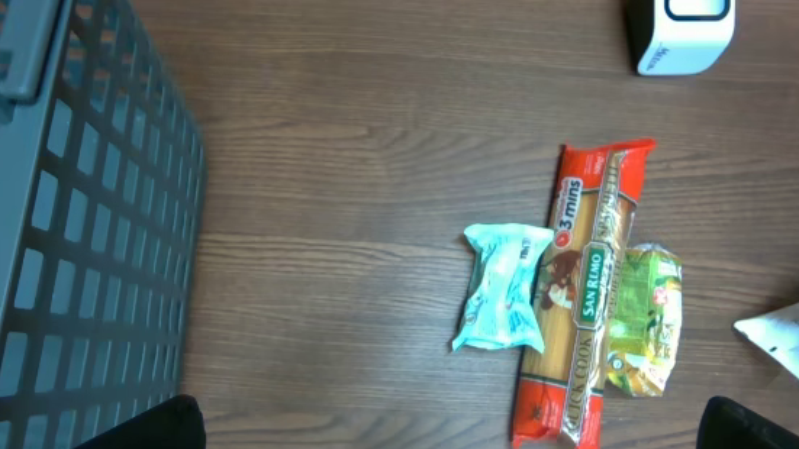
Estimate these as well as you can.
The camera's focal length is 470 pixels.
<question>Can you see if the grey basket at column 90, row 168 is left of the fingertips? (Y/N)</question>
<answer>Y</answer>
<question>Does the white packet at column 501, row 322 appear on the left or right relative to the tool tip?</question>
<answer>right</answer>
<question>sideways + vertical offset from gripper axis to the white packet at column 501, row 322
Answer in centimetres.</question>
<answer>5.0 centimetres right / 16.6 centimetres down</answer>
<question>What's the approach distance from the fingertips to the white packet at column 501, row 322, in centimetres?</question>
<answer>around 28.2 centimetres</answer>
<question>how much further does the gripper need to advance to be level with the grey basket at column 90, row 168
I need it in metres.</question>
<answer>around 0.179 metres</answer>
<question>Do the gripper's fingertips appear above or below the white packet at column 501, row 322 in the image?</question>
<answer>below</answer>
